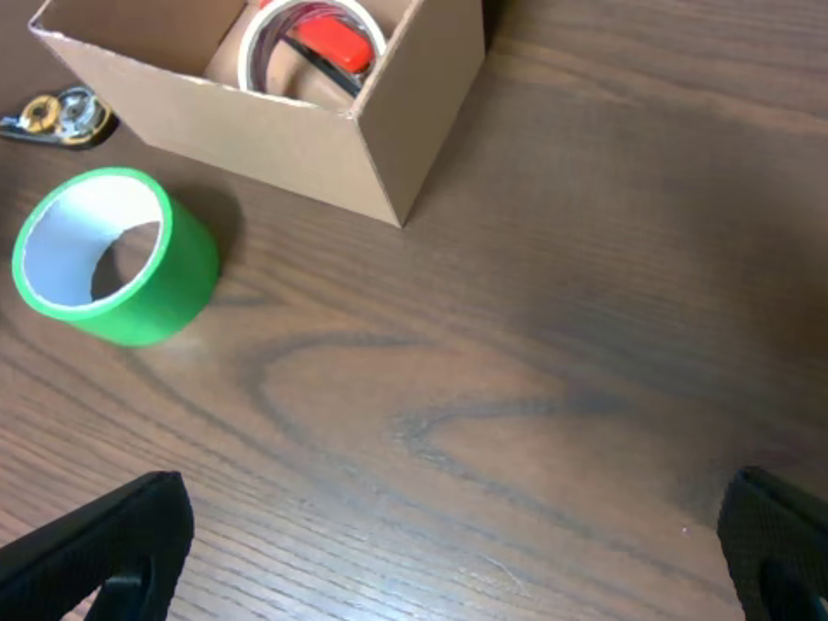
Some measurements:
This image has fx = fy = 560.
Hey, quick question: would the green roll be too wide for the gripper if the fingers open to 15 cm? no
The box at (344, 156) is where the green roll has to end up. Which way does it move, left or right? right
